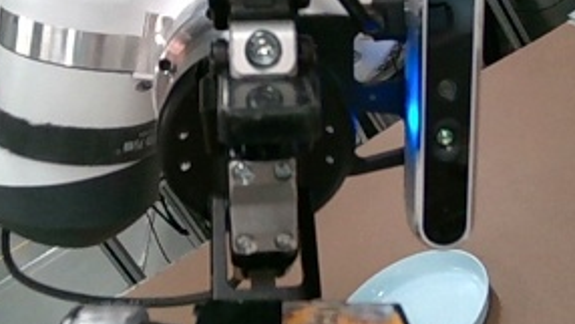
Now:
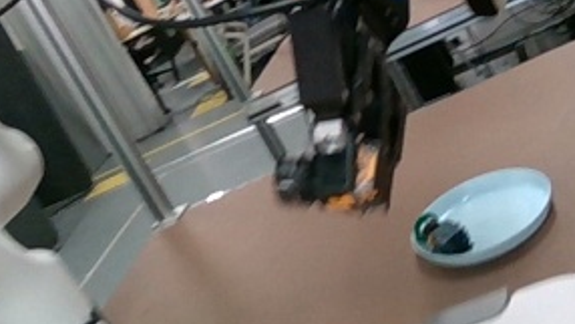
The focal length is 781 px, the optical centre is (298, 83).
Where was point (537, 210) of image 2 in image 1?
[479, 302]
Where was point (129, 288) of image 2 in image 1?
out of view
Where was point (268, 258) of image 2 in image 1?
out of view
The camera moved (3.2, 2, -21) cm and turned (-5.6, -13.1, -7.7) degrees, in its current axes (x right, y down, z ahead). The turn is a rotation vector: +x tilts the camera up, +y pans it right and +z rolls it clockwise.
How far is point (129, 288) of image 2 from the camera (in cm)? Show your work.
Same point in image 1: out of view, so can't triangulate
Estimated depth ≈ 138.3 cm
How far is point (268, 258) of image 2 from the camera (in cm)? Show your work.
Same point in image 1: out of view, so can't triangulate
Estimated depth ≈ 120.8 cm
